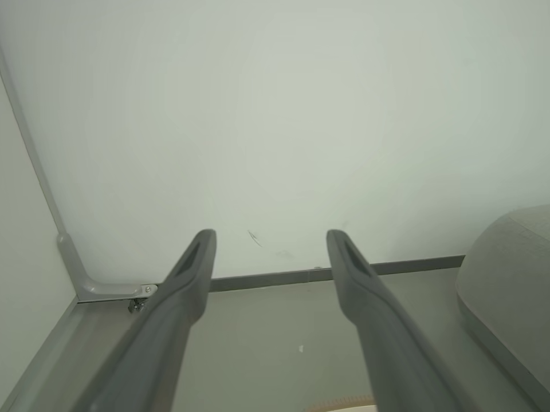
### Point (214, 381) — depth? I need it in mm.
Estimated at 609mm.

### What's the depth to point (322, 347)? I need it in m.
Somewhere near 0.684m.

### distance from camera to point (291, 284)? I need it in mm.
Estimated at 880mm.

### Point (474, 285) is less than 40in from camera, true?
yes

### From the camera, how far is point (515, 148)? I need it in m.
About 0.781m from the camera.

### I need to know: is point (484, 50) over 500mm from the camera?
yes

